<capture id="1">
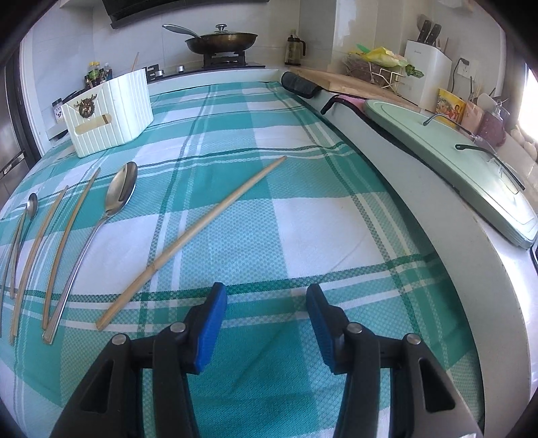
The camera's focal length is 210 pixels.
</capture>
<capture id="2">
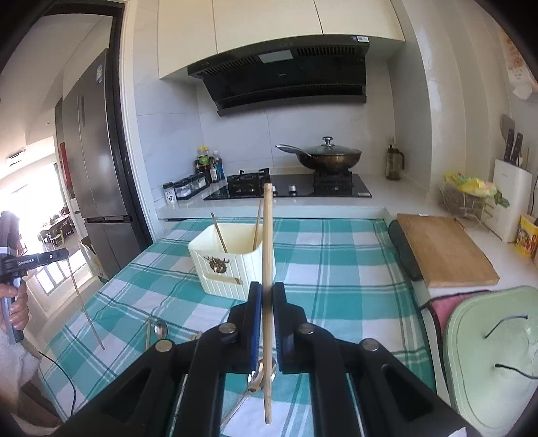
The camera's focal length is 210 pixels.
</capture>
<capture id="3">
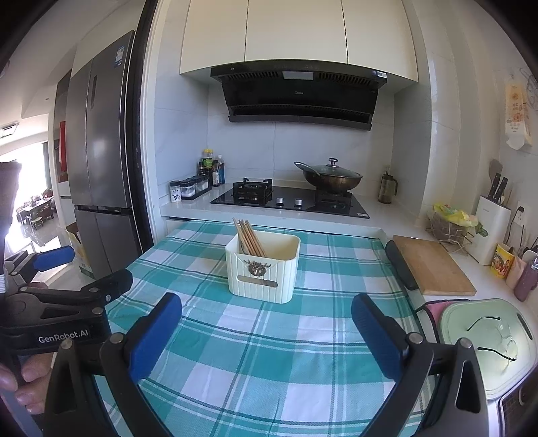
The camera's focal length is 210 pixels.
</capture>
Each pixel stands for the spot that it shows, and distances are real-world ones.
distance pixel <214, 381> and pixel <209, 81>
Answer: 144.3cm.
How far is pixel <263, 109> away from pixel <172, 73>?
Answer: 57.6cm.
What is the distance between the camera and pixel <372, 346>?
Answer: 8.5cm.
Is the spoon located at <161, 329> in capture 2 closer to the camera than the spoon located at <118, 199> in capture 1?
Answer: No.
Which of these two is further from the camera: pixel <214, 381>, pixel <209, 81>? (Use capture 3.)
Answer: Pixel <209, 81>.
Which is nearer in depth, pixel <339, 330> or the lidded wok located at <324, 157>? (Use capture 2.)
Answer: Pixel <339, 330>.
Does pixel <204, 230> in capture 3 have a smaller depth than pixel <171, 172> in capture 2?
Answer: Yes.
